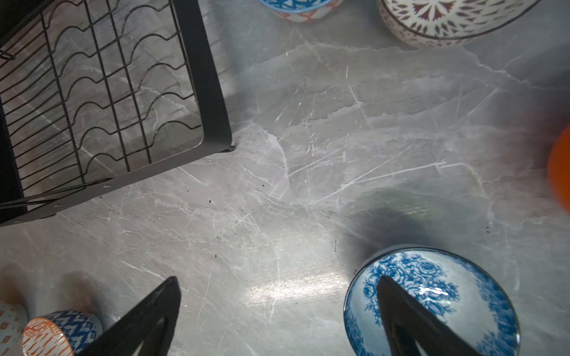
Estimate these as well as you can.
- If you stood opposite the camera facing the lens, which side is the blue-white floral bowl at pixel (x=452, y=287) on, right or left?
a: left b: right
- a
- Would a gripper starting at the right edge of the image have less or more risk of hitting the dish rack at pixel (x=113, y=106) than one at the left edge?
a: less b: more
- a
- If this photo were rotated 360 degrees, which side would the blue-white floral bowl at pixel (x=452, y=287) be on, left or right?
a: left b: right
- b
